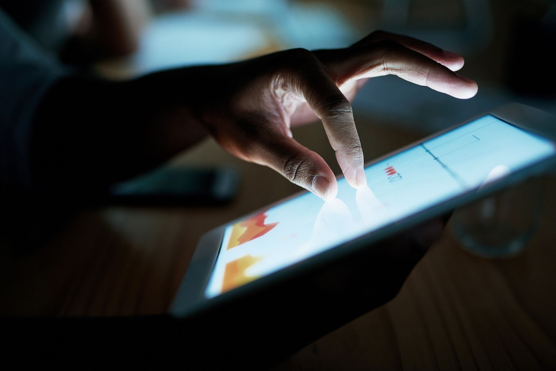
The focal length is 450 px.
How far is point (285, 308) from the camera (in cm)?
23.6
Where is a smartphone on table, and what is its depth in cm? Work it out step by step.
Location: (177, 188)
Edges: (105, 193), (238, 182)
Size in pixels = sqrt((238 - 105)^2 + (193 - 182)^2) = 133 px
Actual size ≈ 13.0 cm
Depth = focal length * actual size / size in pixels = 450 * 13.0 / 133 = 44.0 cm
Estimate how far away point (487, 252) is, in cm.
35.1
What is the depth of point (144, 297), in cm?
33.6
